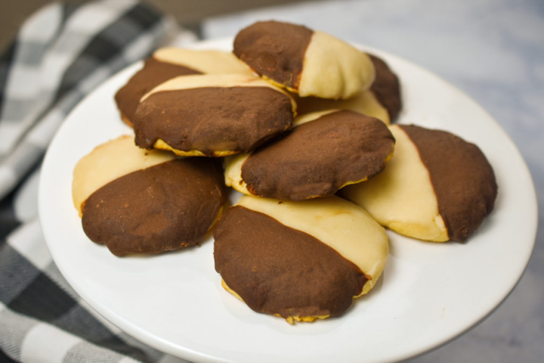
I want to know how far the round cookie at <298, 255> is from the stack of cookies at <281, 168>. -> About 3.8 centimetres, straight-line.
I want to know how far the spot at <527, 234> is from the spot at <109, 226>. -> About 18.8 centimetres, straight-line.
I want to know how far the spot at <64, 297> is from the spot at <191, 259>. -> About 9.5 centimetres, straight-line.
How far off is the round cookie at <298, 255> from whoever took this picture? -> Around 30.4 centimetres.
From where the camera sits, does the spot at <64, 297> lie nearer than the spot at <527, 234>? -> no
Estimate depth: the stack of cookies. -> About 31.2 centimetres.
